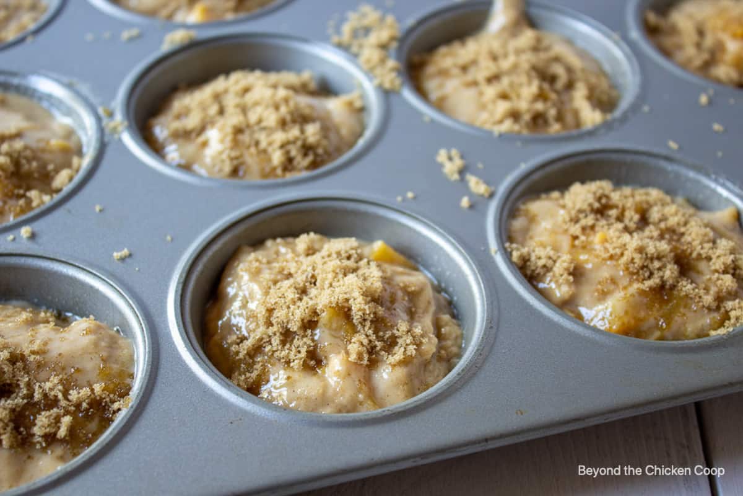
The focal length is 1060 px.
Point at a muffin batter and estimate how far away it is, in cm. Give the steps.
Location: (330, 325)
Edges: (208, 312), (460, 340)
Apparent span = √((460 − 208)² + (340 − 312)²) = 254 px
Actual span ≈ 5.8 cm
Distance from the camera = focal length × actual span ÷ apparent span = 1060 × 5.8 ÷ 254 = 24.2 cm
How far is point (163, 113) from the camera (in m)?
0.297
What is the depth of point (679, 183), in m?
0.278
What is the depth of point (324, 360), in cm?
23.7
